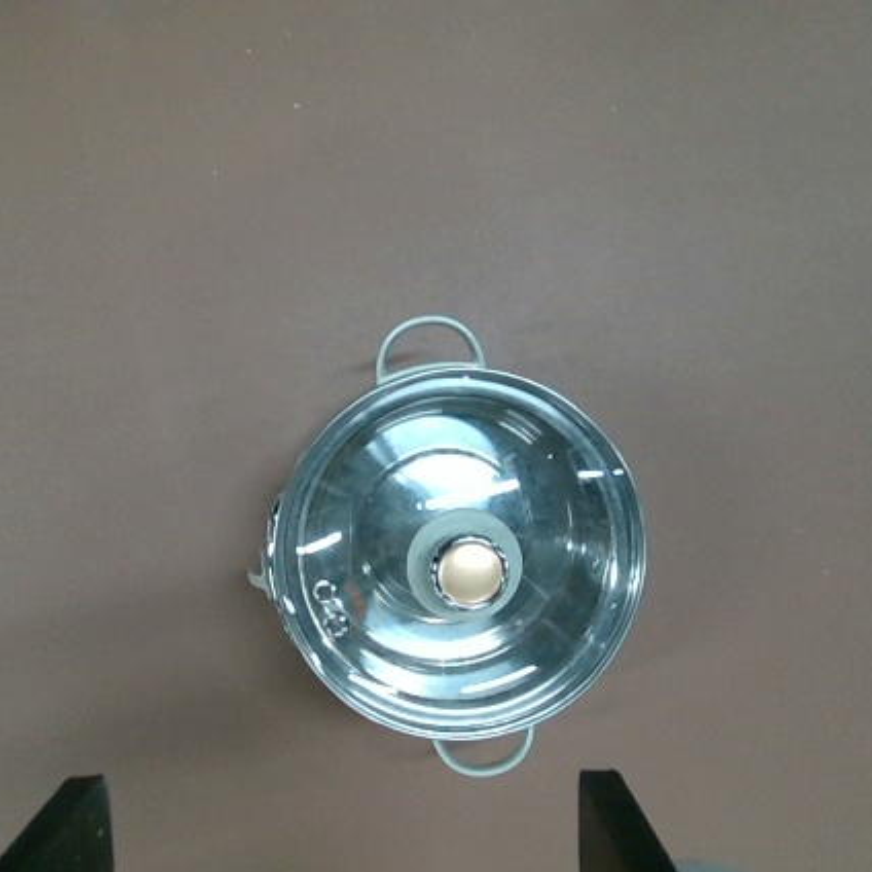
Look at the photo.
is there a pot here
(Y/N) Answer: Y.
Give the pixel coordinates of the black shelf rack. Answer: There isn't a black shelf rack in this view.
